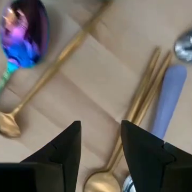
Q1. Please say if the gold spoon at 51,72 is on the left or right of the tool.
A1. Left

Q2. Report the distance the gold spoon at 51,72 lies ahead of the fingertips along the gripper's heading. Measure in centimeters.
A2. ~6.3 centimetres

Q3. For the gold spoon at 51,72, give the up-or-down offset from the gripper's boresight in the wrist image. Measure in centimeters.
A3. 2.0 centimetres up

